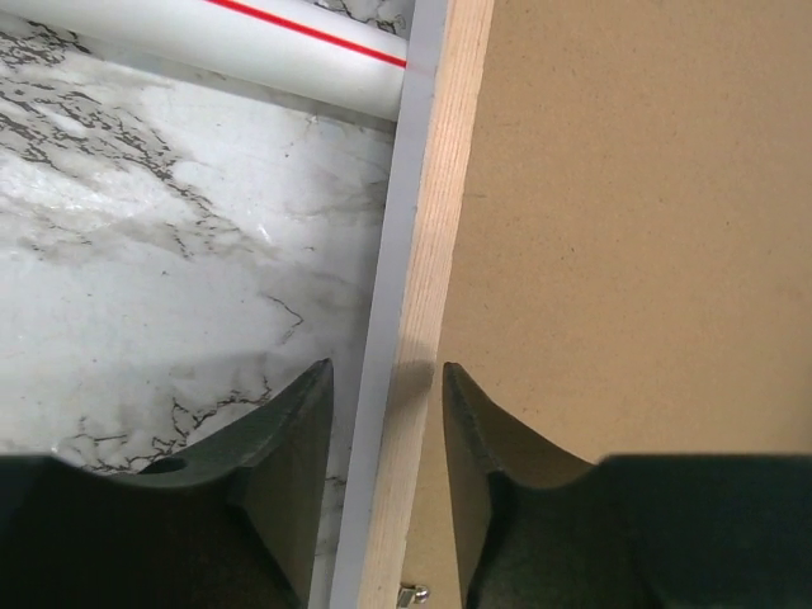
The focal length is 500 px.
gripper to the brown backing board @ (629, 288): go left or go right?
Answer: right
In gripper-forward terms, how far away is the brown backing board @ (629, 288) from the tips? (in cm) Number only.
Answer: 5.5
